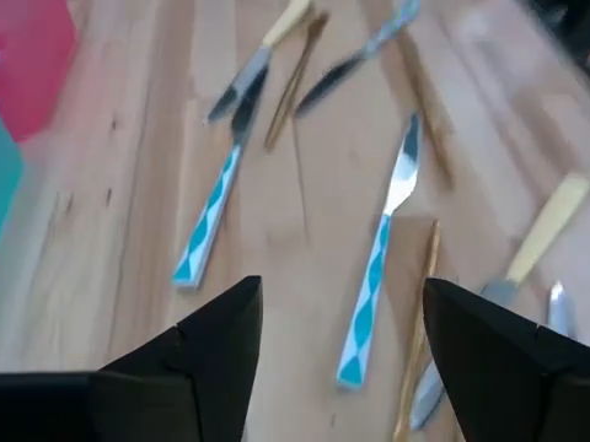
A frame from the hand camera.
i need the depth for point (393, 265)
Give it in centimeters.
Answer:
24.9 cm
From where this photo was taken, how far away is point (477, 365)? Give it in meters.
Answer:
0.077 m
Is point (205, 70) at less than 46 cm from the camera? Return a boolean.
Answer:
true
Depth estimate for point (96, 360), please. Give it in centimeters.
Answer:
21.7 cm
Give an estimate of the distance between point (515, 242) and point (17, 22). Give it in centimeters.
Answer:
49.4 cm
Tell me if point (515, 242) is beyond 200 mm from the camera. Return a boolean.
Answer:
true
